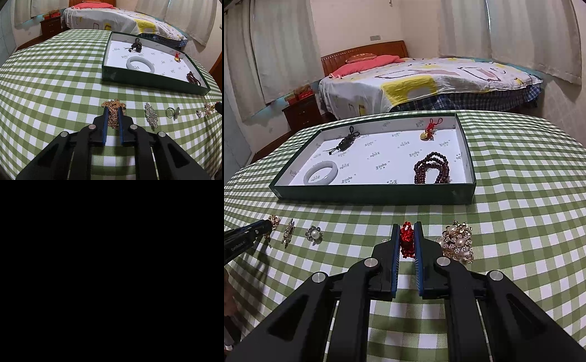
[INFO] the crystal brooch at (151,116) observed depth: 12.6 cm
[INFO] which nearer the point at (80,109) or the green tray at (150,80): the point at (80,109)
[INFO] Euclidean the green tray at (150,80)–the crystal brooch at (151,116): 6.6 cm
